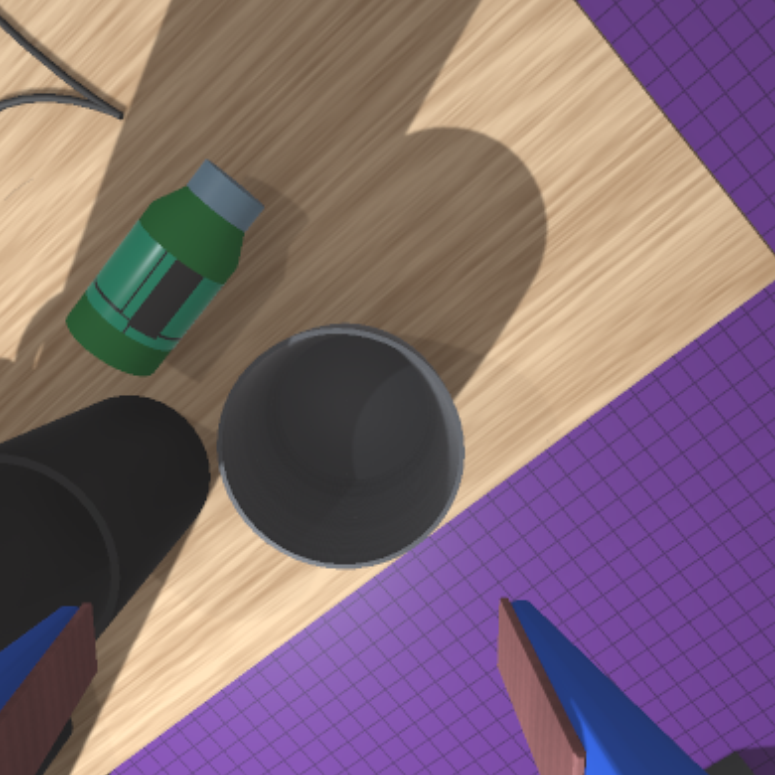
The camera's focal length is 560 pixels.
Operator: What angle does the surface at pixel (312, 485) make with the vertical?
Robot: 12 degrees
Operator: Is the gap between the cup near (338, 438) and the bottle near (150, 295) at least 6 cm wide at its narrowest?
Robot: no
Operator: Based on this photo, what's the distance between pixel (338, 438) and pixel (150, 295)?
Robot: 10 cm
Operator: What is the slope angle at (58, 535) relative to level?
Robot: 90 degrees
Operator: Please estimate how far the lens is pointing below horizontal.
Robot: 79 degrees
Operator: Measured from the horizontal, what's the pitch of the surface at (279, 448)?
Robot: 77 degrees
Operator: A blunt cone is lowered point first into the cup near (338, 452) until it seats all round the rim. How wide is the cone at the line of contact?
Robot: 8 cm
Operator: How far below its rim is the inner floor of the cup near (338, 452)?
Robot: 7 cm
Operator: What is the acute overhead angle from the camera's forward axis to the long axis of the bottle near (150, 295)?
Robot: 39 degrees
